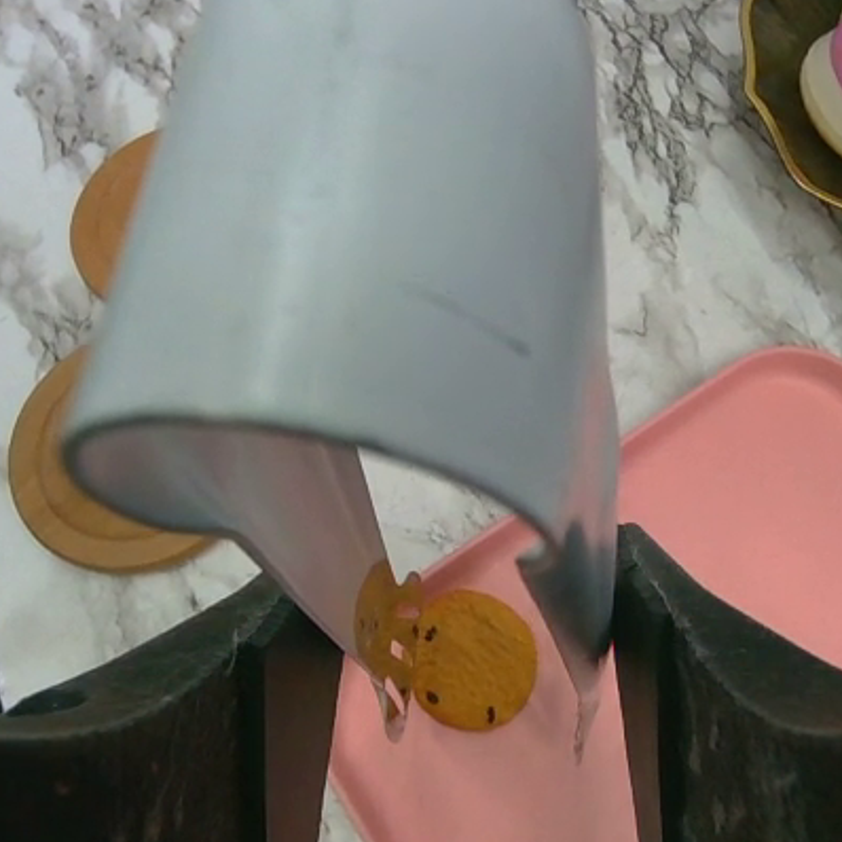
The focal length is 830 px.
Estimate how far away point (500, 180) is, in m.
0.09
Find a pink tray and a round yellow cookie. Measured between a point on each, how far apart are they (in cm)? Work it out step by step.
Pink tray: at (783, 483), depth ~ 28.5 cm
Round yellow cookie: at (474, 678), depth ~ 25.8 cm
Offset in the image plane ~ 12.0 cm
Depth offset = 28.5 - 25.8 = 2.7 cm
Total distance = sqrt(offset in the image plane**2 + depth offset**2) = sqrt(12.0**2 + 2.7**2) = 12.3 cm
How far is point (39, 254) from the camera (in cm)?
32.2
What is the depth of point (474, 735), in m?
0.26
